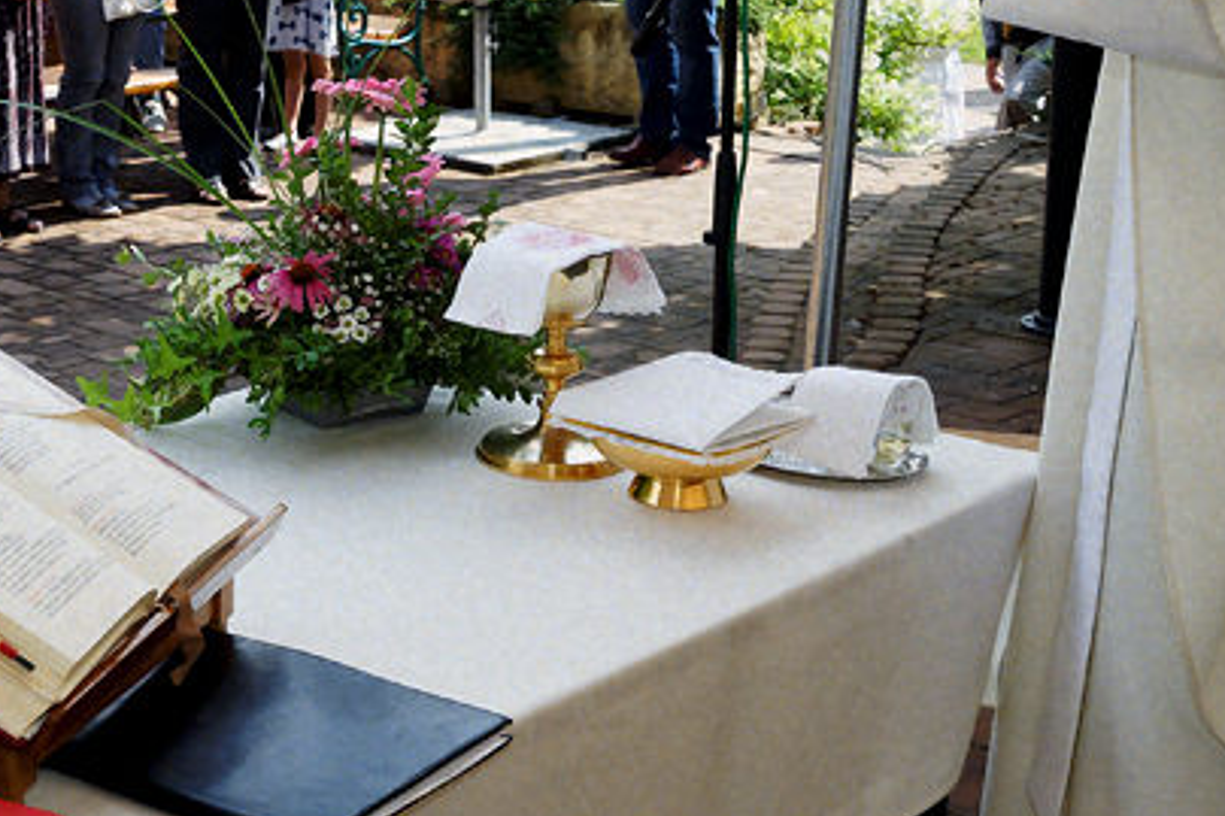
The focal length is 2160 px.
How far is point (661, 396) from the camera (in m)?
2.535
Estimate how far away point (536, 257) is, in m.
2.582
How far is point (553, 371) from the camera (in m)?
2.590
